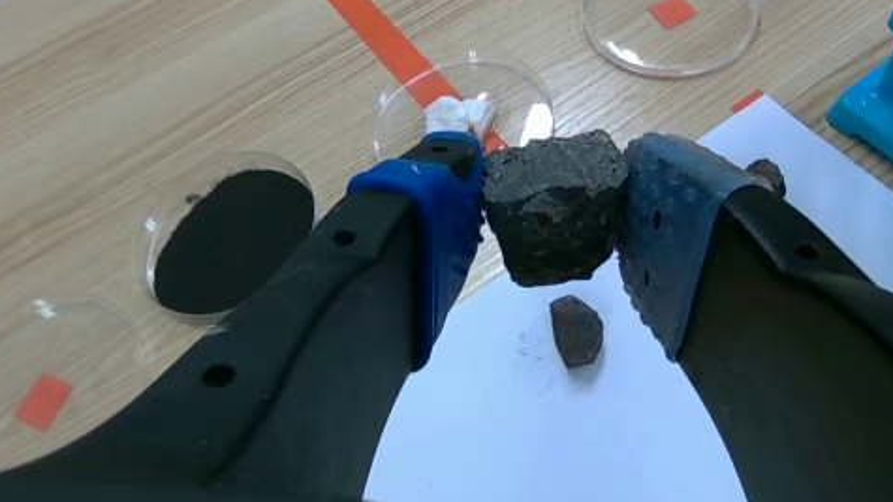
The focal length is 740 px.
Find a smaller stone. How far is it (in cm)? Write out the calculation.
Location: (578, 324)
Edge pixels: (572, 295), (584, 365)
Apparent size = sqrt((584 - 572)^2 + (365 - 295)^2) = 71 px
Physical size ≈ 2.7 cm
Depth = focal length * physical size / apparent size = 740 * 2.7 / 71 = 28.1 cm
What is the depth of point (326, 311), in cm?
8.6
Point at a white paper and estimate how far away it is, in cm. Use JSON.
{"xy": [531, 476], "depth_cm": 27.2}
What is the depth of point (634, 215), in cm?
13.2
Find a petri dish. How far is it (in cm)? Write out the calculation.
Location: (670, 14)
Edge pixels: (581, 14), (758, 14)
Apparent size = 758 - 581 = 177 px
Physical size ≈ 9.3 cm
Depth = focal length * physical size / apparent size = 740 * 9.3 / 177 = 38.9 cm
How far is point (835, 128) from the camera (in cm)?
34.3
